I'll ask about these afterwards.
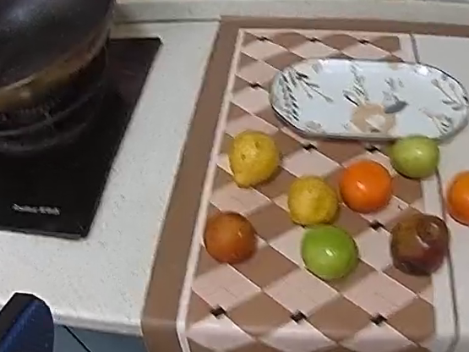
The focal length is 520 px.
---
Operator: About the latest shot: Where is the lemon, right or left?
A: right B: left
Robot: A
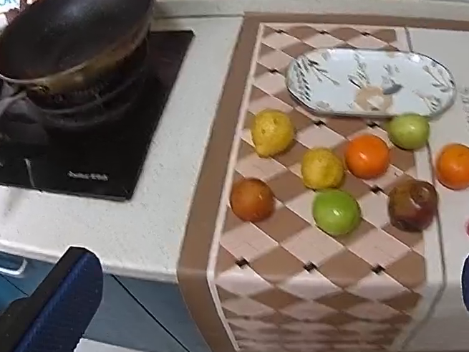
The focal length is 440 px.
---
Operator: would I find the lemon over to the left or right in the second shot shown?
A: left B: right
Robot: B
